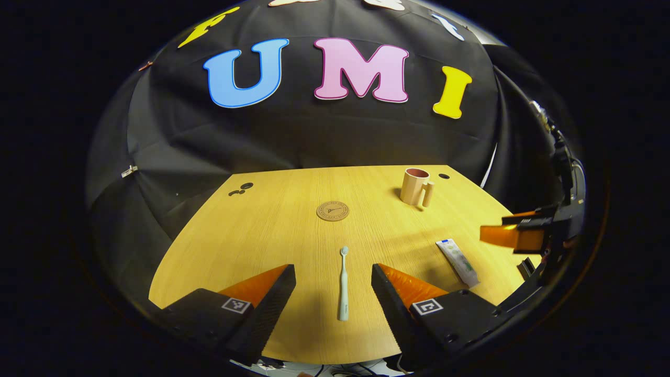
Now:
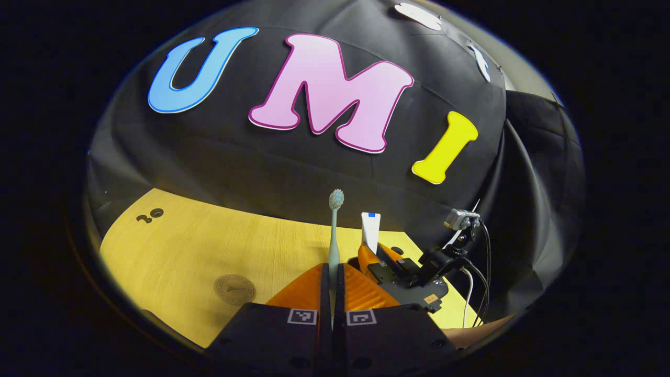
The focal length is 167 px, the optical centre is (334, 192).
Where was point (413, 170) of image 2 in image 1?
[435, 110]
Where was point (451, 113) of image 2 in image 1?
[444, 67]
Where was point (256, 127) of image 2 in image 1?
[321, 100]
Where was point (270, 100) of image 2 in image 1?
[325, 82]
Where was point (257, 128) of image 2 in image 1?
[322, 100]
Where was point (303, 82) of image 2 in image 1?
[341, 69]
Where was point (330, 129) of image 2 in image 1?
[368, 93]
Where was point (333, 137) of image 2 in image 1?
[372, 97]
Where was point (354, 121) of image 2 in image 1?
[381, 85]
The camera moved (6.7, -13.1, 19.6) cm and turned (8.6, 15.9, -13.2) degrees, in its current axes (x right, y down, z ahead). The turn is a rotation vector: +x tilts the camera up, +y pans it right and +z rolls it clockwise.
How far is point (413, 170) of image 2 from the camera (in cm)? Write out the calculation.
Match in image 1: (435, 110)
Lens distortion: too large to triangulate
Depth ≈ 50.6 cm
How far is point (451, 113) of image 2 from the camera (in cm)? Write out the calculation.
Match in image 1: (444, 67)
Lens distortion: too large to triangulate
Depth ≈ 39.9 cm
